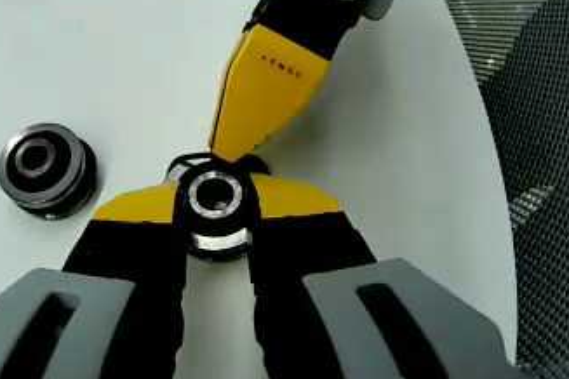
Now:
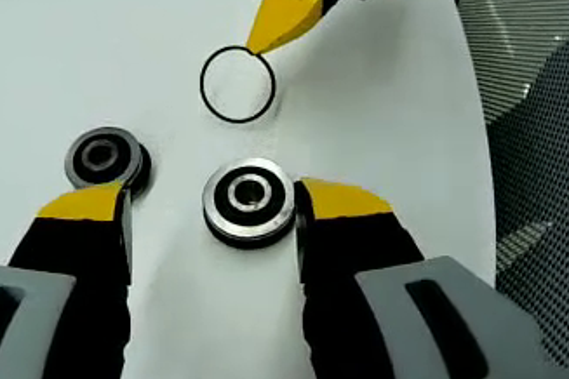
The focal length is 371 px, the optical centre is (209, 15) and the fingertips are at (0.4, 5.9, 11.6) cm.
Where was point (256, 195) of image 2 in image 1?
[222, 200]
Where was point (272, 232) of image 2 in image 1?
[243, 240]
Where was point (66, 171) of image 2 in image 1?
[0, 178]
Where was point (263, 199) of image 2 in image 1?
[231, 204]
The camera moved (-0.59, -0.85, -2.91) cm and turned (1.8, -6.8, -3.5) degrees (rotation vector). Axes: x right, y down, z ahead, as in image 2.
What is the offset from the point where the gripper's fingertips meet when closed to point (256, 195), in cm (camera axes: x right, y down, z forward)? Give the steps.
In image 1: (222, 200)
Lens distortion: too large to triangulate
Estimated depth ≈ 14.8 cm
Right of the camera ≈ 2.1 cm
Down from the camera ≈ 7.9 cm
From the fingertips = (right, down, depth) - fingertips = (2.1, 7.9, 14.8) - (0.4, 5.9, 11.6) = (1.7, 2.0, 3.2) cm
Would closing now pinch that exact spot? no
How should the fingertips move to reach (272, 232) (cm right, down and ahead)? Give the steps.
In image 1: (243, 240)
Lens distortion: large, but it mostly cancels out here
Without the rotation = (243, 240) rotated by (-1.8, 6.8, 3.5) degrees = (274, 263)
Shift in y = 263 - 232 = 31 px
Pixels from centre = 263 - 15 = 248 px
Depth = (focal length × move down - pixels from centre × move ahead) / shift = (371 × (-0.85) - 248 × (-2.91)) / 31 = (-315.35 - (-721.68)) / 31 = 406.33 / 31 = 13.1 cm
Right of the camera ≈ 2.6 cm
Down from the camera ≈ 8.8 cm
From the fingertips = (right, down, depth) - fingertips = (2.6, 8.8, 13.1) - (0.4, 5.9, 11.6) = (2.2, 2.9, 1.5) cm
Would closing now pinch that exact spot? no
